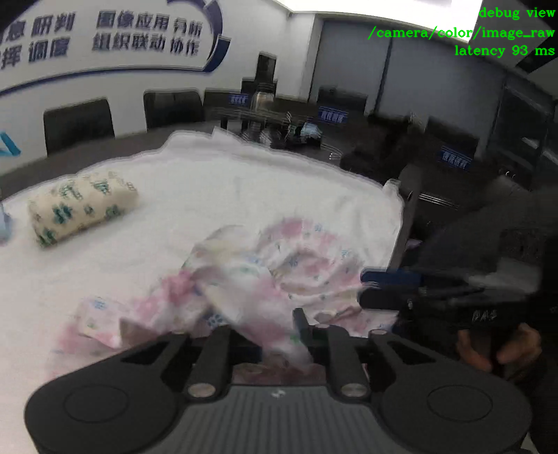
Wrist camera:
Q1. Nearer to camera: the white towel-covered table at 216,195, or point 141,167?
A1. white towel-covered table at 216,195

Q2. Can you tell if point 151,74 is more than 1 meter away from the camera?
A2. yes

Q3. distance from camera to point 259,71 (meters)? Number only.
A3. 3.19

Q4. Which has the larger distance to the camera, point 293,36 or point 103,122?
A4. point 293,36

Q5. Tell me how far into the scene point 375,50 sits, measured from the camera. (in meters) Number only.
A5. 2.84

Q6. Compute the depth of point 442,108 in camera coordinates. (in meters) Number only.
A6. 2.78

